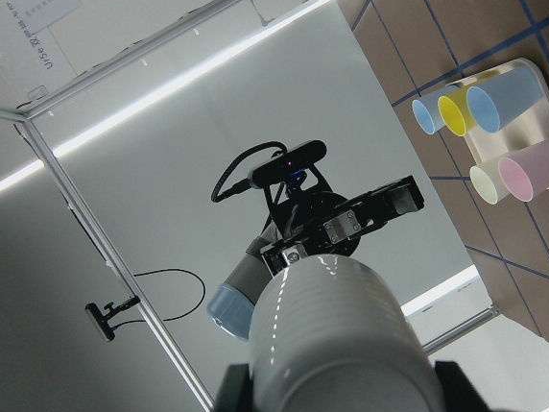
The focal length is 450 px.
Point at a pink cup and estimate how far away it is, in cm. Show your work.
Pixel: (532, 169)
Endpoints: (527, 147), (546, 187)
Apparent size = √((546 - 527)² + (187 - 147)²) = 44 px
Actual size ≈ 6.7 cm
Distance from the camera = focal length · actual size / apparent size = 450 · 6.7 / 44 = 68.5 cm
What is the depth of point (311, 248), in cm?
41.7
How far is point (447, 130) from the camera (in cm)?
102.3
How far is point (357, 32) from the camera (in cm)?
124.3
